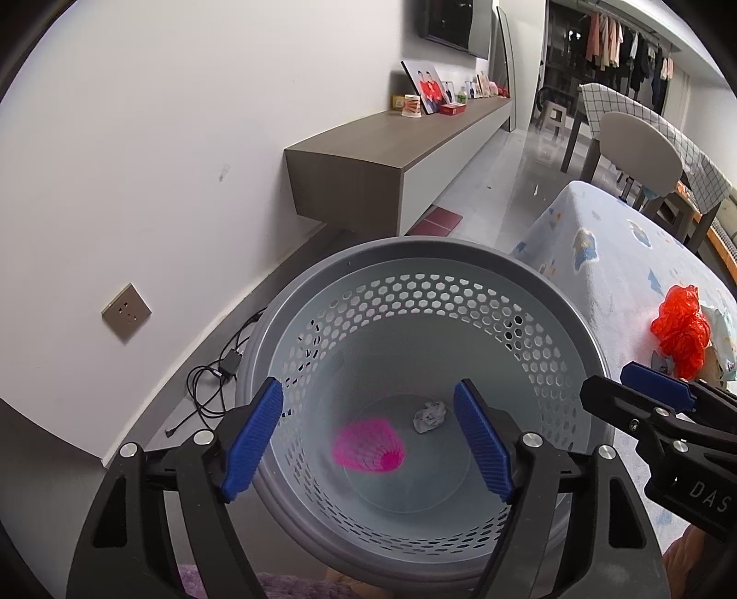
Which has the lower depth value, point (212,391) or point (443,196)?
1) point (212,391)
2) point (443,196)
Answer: 1) point (212,391)
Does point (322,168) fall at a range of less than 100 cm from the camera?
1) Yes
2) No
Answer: 1) Yes
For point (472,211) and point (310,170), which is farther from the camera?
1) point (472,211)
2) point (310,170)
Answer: 1) point (472,211)
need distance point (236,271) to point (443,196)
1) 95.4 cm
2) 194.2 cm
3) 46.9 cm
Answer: 1) 95.4 cm
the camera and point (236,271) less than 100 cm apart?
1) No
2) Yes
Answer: 2) Yes
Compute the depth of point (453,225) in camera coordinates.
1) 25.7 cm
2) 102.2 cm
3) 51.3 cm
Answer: 2) 102.2 cm
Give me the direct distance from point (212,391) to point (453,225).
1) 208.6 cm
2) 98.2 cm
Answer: 2) 98.2 cm
